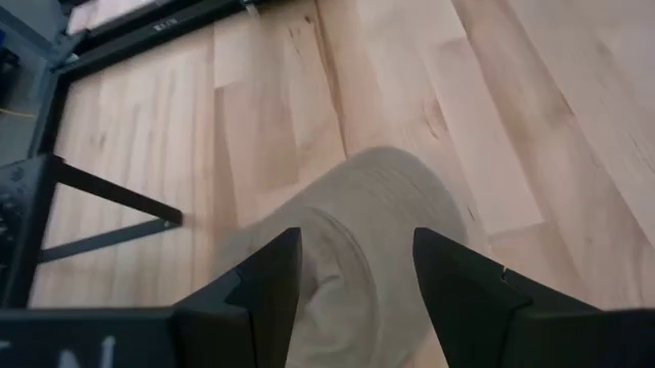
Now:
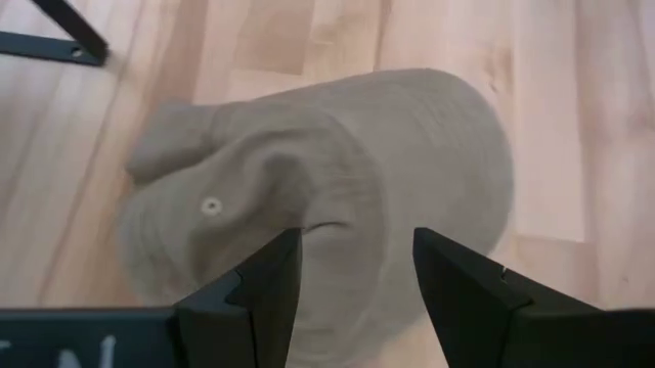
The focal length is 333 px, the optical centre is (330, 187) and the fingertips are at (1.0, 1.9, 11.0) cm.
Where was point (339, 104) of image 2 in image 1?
[319, 197]
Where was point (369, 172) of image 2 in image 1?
[345, 238]
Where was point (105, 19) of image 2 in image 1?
[175, 197]
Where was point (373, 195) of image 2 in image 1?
[350, 252]
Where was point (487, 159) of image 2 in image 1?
[427, 197]
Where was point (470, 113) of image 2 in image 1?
[405, 172]
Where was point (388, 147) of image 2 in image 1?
[355, 216]
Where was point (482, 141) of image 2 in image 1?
[419, 186]
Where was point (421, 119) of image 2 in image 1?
[373, 188]
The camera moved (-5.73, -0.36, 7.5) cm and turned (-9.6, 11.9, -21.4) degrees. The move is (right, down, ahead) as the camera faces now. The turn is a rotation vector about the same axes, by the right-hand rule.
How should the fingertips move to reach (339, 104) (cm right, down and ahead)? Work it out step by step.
In image 1: (319, 197)
Lens distortion: small
Without the rotation = (319, 197) rotated by (9.6, -11.9, 21.4) degrees = (257, 123)
Disparity in x = 257 − 339 = -82 px
Pixels from centre = 257 − 330 = -73 px
Depth = (focal length × move right − pixels from centre × move ahead) / disparity = (333 × (-5.73) − (-73) × 7.5) / (-82) = (-1908.09 − (-547.5)) / (-82) = -1360.59 / (-82) = 16.6 cm
Right of the camera = (x − centre x) × depth / focal length = (339 − 330) × 16.6 / 333 = 0.4 cm
Down from the camera = (y − centre y) × depth / focal length = (104 − 187) × 16.6 / 333 = -4.1 cm
From the fingertips = (right, down, depth) − fingertips = (0.4, -4.1, 16.6) − (1.0, 1.9, 11.0) = (-0.6, -6.0, 5.6) cm
If I closed now, would that point be between the fingertips? no
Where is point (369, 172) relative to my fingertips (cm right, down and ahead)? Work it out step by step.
In image 1: (345, 238)
Lens distortion: small
Without the rotation = (345, 238) rotated by (9.6, -11.9, 21.4) degrees = (268, 172)
Disparity in x = 268 − 369 = -101 px
Pixels from centre = 268 − 330 = -62 px
Depth = (focal length × move right − pixels from centre × move ahead) / disparity = (333 × (-5.73) − (-62) × 7.5) / (-101) = (-1908.09 − (-465)) / (-101) = -1443.09 / (-101) = 14.3 cm
Right of the camera = (x − centre x) × depth / focal length = (369 − 330) × 14.3 / 333 = 1.7 cm
Down from the camera = (y − centre y) × depth / focal length = (172 − 187) × 14.3 / 333 = -0.6 cm
From the fingertips = (right, down, depth) − fingertips = (1.7, -0.6, 14.3) − (1.0, 1.9, 11.0) = (0.7, -2.5, 3.3) cm
If I closed now, would that point be between the fingertips? no
